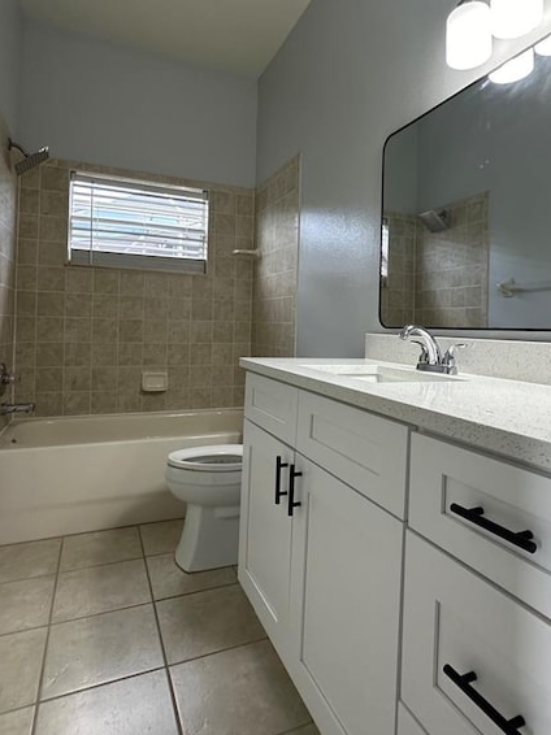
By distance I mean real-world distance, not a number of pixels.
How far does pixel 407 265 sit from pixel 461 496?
112 cm

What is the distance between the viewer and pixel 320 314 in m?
2.19

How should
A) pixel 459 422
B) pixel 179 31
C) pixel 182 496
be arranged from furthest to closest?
pixel 179 31 > pixel 182 496 > pixel 459 422

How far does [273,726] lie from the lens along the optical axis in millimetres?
1172

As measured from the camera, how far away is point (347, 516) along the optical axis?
923mm

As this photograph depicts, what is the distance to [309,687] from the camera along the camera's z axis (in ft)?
3.58

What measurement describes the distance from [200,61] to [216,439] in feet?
7.97

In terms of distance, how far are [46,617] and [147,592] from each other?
1.05ft

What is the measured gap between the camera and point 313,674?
1076 millimetres

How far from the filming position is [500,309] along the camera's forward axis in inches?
47.6

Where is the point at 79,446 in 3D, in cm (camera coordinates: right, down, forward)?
(-92, 35, 221)

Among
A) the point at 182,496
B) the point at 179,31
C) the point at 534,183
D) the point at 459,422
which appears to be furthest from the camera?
the point at 179,31

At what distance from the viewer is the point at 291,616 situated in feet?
3.91

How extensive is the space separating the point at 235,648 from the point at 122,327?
6.54ft

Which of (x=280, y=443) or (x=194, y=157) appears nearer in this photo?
(x=280, y=443)

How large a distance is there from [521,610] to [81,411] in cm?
268

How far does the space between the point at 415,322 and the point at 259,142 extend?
82.8 inches

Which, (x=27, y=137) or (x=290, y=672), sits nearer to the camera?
(x=290, y=672)

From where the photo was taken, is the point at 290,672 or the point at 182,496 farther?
the point at 182,496

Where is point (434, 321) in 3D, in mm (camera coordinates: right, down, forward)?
(537, -163, 1451)

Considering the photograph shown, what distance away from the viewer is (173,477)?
187 centimetres

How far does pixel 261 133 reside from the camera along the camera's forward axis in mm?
2922

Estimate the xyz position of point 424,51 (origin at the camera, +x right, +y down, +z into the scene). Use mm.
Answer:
(525, -1116, 1428)
